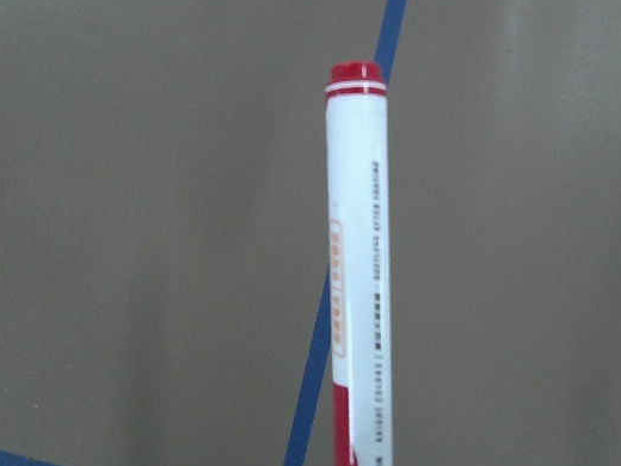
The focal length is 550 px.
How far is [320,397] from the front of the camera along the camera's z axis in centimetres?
28.7

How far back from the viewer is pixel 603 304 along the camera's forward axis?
27.9 centimetres

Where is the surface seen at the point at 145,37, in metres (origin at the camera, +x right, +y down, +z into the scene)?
(-0.089, -0.105, 0.297)

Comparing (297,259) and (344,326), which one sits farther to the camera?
(297,259)

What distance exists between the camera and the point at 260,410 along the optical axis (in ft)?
0.947

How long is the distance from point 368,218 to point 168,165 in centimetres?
20.1

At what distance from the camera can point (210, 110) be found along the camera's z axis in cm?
29.4

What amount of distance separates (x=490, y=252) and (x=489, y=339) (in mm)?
44

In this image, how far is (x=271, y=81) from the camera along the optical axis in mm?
292

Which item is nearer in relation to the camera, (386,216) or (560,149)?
(386,216)

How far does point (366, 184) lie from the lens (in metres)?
0.116

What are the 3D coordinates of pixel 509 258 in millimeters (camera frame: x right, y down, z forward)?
(102, 13, 283)

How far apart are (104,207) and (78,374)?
89 millimetres

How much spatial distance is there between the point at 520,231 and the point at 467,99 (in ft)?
0.240

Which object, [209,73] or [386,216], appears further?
[209,73]

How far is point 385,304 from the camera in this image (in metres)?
0.119

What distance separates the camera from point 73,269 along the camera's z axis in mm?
296

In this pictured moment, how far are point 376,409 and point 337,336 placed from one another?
0.017 m

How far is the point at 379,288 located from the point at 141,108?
0.221 m

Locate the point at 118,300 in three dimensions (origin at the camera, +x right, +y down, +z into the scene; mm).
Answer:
(-101, 35, 294)

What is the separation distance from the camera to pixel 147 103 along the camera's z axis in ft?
0.971
